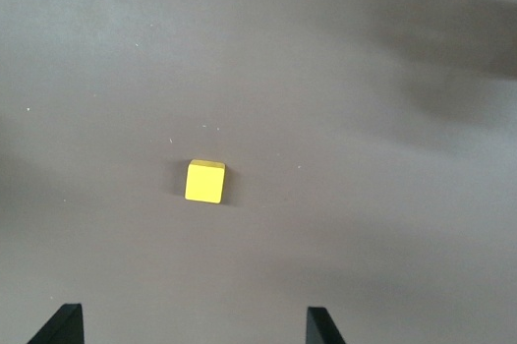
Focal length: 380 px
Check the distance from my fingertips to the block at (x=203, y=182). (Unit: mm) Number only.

367

